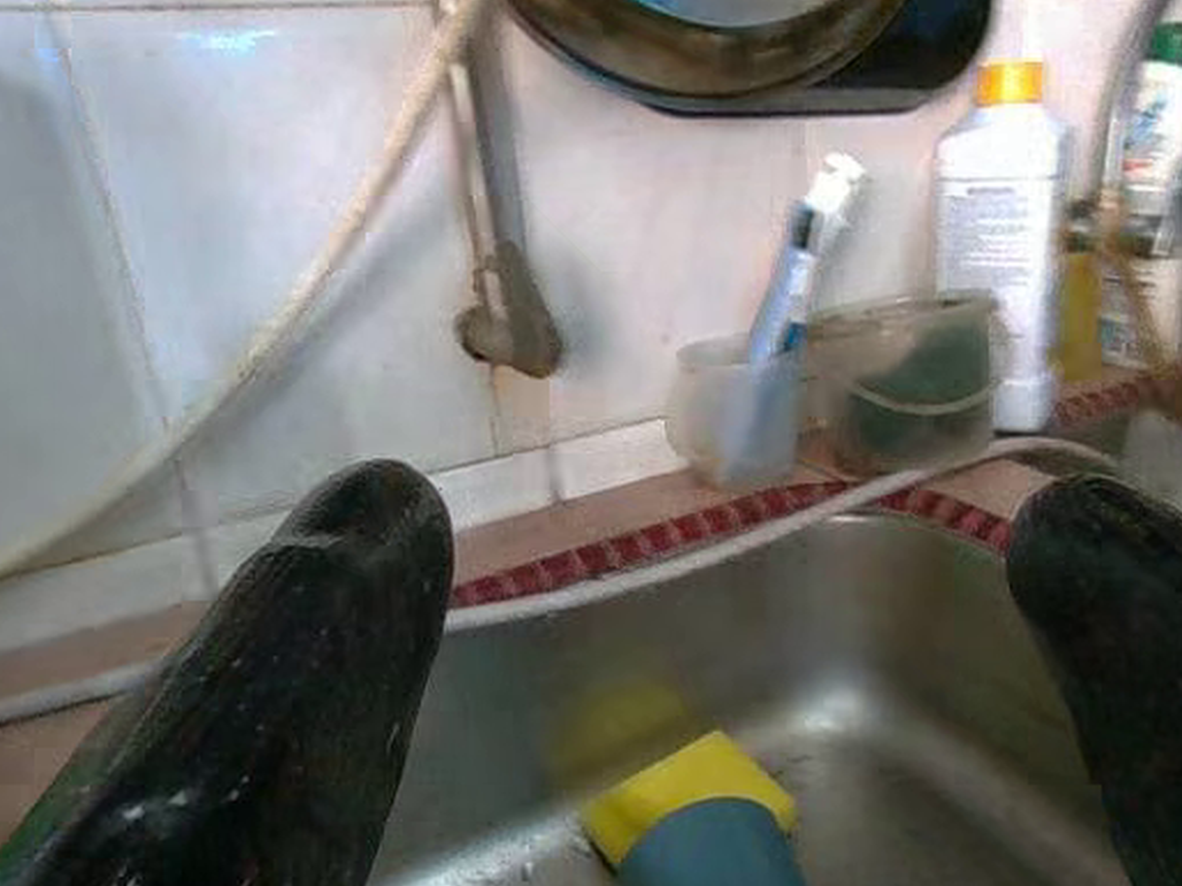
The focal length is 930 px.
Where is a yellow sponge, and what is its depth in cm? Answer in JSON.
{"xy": [709, 769], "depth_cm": 51.1}
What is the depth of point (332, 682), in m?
0.070
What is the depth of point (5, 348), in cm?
39.9
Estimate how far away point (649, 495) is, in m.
0.555
